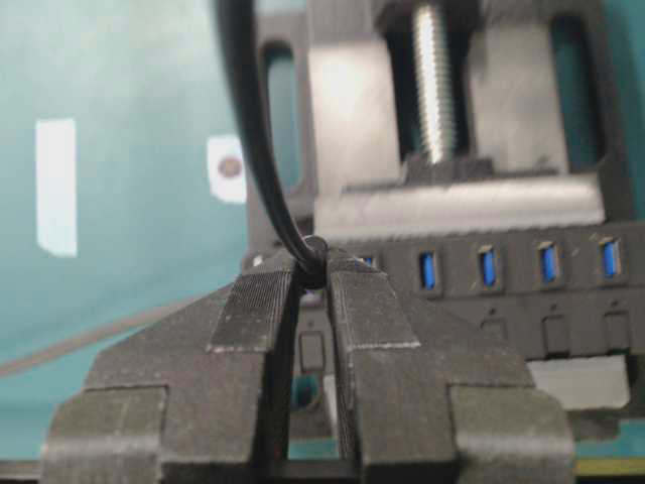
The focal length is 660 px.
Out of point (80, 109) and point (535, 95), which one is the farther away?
point (80, 109)
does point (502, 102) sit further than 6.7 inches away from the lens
yes
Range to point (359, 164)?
10.3 inches
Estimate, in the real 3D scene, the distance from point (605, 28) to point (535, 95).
2.3 inches
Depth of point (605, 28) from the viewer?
11.3 inches
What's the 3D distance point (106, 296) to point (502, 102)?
7.4 inches
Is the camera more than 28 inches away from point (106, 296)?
no
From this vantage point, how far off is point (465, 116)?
10.8 inches
